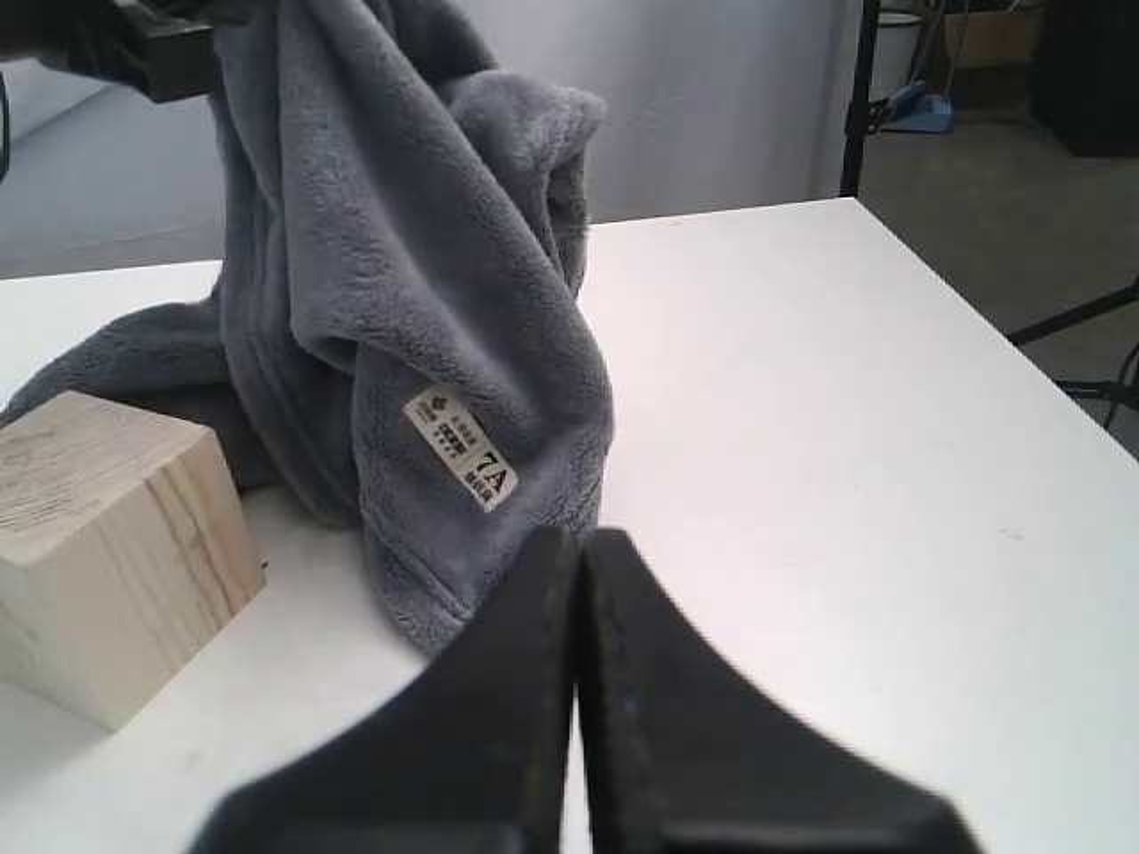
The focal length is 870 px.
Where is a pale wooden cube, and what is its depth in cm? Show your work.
Pixel: (113, 547)
Edge pixels: (132, 408), (132, 716)
Apparent size = 716 − 408 = 308 px
Physical size ≈ 11.0 cm
Depth = focal length × physical size ÷ apparent size = 870 × 11.0 ÷ 308 = 31.1 cm
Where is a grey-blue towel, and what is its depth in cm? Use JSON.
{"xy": [403, 285], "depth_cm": 29.4}
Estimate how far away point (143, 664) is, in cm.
30.9
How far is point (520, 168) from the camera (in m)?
0.314
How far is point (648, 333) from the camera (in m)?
0.518
